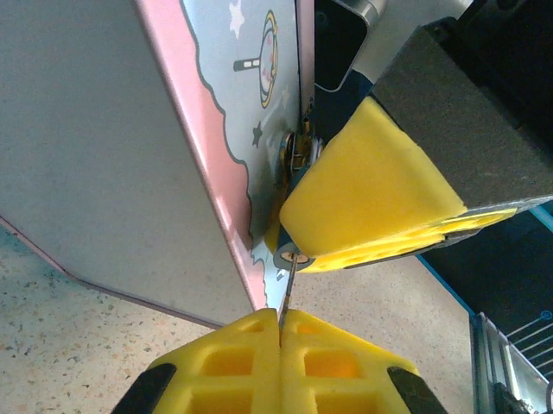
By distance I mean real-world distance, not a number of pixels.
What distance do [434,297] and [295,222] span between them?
568 millimetres

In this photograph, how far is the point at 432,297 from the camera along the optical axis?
22.33 inches

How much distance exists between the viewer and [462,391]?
415mm

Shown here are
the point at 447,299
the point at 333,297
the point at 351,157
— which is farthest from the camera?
the point at 447,299

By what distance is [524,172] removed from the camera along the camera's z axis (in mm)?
91

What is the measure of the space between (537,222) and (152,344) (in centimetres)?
68.5

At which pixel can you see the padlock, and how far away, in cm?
[283, 254], 10.4 cm

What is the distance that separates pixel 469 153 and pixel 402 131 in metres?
0.019

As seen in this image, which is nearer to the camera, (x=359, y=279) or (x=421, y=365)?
(x=421, y=365)

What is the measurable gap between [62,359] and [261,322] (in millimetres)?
152

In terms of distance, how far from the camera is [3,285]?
0.181 meters

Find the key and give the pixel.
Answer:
[289, 288]

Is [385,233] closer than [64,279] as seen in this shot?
Yes

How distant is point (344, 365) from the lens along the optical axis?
7.0 centimetres

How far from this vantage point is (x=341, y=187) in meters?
0.088

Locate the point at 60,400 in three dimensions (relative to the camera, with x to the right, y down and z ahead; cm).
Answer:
(-10.6, 9.5, 16.3)

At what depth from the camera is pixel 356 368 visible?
0.066 m

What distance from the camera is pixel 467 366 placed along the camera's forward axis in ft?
1.551

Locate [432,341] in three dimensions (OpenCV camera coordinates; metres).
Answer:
(0.214, 0.185, 0.457)
